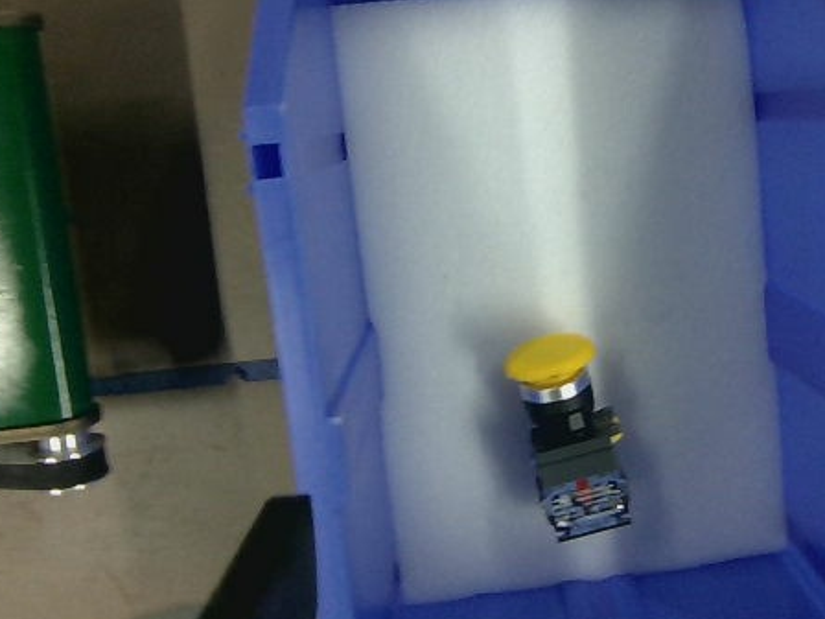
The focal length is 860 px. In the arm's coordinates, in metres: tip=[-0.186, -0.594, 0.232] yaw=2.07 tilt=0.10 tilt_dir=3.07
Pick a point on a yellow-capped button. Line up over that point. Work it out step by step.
Yellow-capped button: pixel (553, 360)
Going straight down, the gripper lands at: (510, 324)
Offset right in the picture: about 0.016 m
Offset up in the picture: about -0.011 m
Picture right, in the arm's axes = (cos(yaw), sin(yaw)) = (cos(2.07), sin(2.07)) = (-0.479, 0.878)
Picture up, in the arm's axes = (-sin(yaw), cos(yaw)) = (-0.878, -0.479)
Move = offset right * picture right + offset up * picture up = 0.016 * (-0.479, 0.878) + (-0.011) * (-0.878, -0.479) = (0.002, 0.019) m
New position = tip + move = (-0.186, -0.594) + (0.002, 0.019) = (-0.184, -0.575) m
Length of the move = sqrt(0.002^2 + 0.019^2) = 0.019 m
Lined up to begin with (within 0.02 m)? 0.019 < 0.02, so yes
